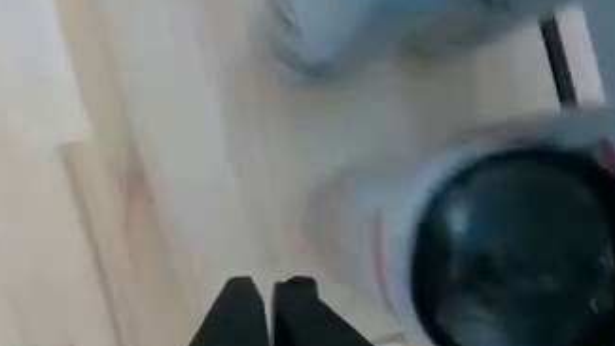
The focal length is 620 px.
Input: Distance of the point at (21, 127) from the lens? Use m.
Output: Roughly 0.312m from the viewpoint.
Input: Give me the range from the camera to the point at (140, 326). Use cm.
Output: 31.7cm or so.
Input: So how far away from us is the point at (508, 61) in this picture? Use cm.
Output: It's 30.2cm away.
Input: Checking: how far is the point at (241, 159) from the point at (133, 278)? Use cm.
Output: Around 9.5cm, point to point.
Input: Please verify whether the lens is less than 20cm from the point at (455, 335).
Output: Yes.
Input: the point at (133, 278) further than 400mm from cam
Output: No.
